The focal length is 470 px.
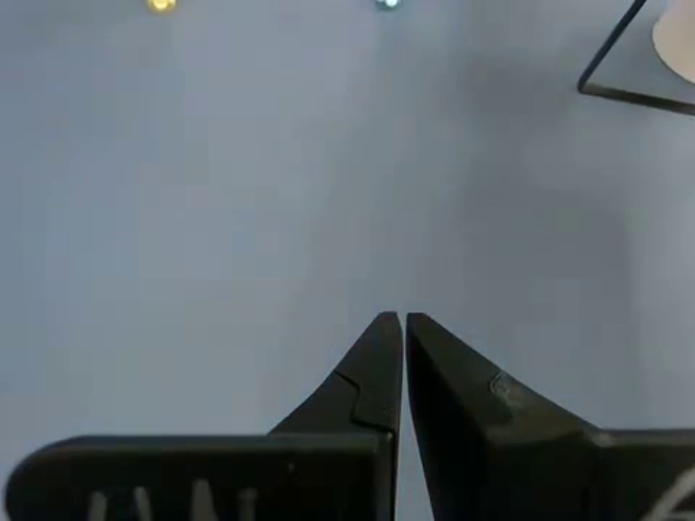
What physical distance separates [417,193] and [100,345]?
0.22 m

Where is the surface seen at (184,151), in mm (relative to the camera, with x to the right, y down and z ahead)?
(-110, -74, 322)

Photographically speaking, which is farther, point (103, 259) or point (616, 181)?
point (616, 181)

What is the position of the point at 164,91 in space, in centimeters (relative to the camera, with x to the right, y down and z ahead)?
(-13.1, -12.1, 34.0)

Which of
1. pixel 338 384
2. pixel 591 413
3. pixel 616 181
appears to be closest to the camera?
pixel 338 384

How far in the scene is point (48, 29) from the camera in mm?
355

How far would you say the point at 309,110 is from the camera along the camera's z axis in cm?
34.3

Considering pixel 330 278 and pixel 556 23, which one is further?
pixel 556 23

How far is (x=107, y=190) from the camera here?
1.007ft

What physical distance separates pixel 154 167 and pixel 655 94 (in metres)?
0.40

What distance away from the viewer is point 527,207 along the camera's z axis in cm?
32.5

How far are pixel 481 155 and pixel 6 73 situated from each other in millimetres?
342

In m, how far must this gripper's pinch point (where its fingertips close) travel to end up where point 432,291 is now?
0.19

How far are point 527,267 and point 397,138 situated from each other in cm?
12.9

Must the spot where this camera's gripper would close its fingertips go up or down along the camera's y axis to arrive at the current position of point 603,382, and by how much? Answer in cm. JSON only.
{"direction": "down", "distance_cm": 5.7}

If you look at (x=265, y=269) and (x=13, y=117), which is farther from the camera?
(x=13, y=117)

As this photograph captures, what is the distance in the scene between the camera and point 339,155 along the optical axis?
33.0 centimetres

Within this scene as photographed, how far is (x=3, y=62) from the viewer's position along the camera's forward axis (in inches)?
13.37

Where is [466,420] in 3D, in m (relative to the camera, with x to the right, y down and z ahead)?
(0.017, 0.022, 0.064)

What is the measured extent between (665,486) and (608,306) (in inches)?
11.99

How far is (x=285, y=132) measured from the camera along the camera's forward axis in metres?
0.33

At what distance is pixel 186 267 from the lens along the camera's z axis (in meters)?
0.29

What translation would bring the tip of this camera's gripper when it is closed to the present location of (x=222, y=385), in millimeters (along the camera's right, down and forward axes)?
(-85, 52, 157)

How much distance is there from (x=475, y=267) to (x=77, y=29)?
1.118ft

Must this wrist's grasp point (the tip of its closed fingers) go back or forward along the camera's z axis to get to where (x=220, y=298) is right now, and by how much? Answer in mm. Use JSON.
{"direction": "forward", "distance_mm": 176}

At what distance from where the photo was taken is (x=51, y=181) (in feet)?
1.00

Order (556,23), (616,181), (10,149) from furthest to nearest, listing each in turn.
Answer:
(556,23), (616,181), (10,149)
